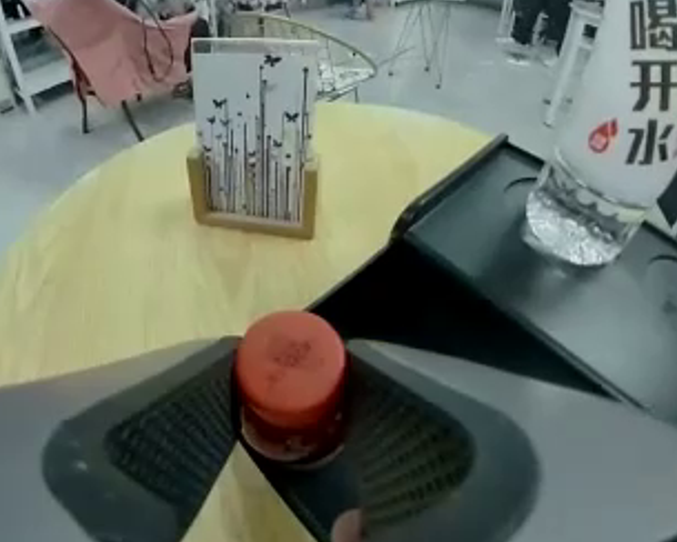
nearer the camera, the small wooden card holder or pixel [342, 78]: The small wooden card holder.
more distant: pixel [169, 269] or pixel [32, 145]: Pixel [32, 145].
